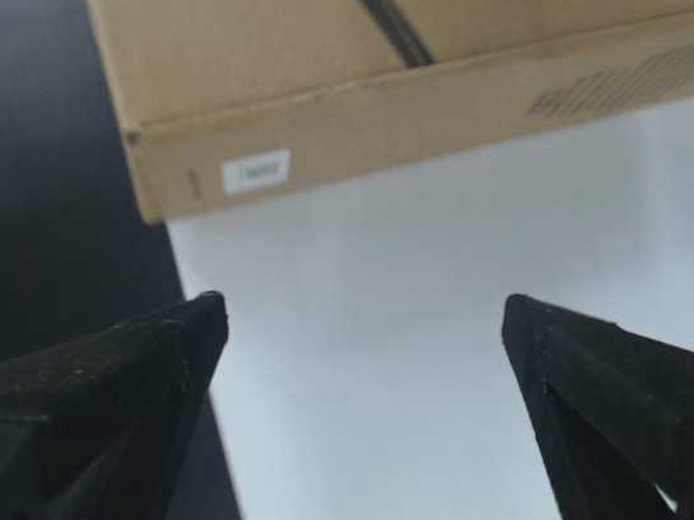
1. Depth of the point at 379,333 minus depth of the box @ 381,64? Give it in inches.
Roughly 5.0 inches
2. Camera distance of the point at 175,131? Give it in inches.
Roughly 8.6 inches
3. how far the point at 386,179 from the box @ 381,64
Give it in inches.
Roughly 5.4 inches
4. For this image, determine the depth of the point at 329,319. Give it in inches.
Roughly 13.8 inches
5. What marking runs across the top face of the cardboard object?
A dark stripe runs diagonally across it.
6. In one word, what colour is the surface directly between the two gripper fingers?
White
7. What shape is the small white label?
A rectangle
